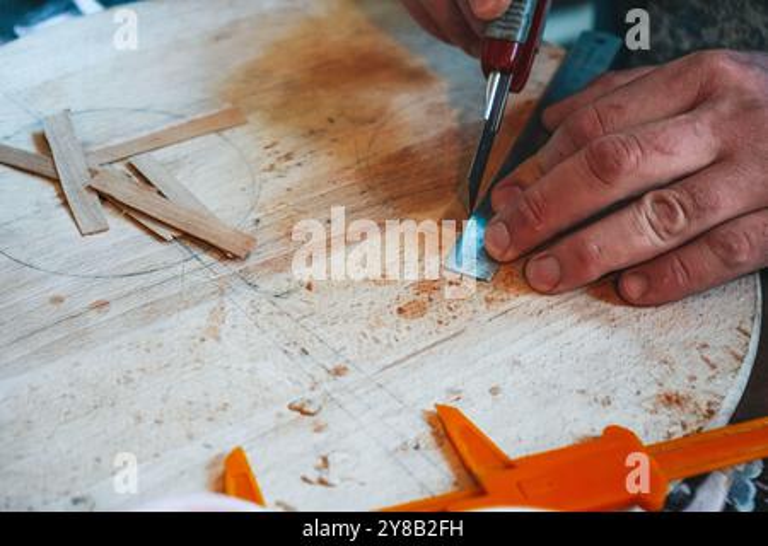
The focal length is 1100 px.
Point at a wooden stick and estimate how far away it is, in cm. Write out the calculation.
Position in the image: (176, 215)
Opposite edges: (93, 180), (251, 249)
Size in pixels = √((251 - 93)² + (249 - 180)²) = 172 px
Physical size ≈ 6.8 cm
Distance = focal length × physical size / size in pixels = 1100 × 6.8 / 172 = 43.5 cm
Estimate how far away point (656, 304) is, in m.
0.41
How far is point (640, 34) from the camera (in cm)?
55.1
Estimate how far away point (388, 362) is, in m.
0.39
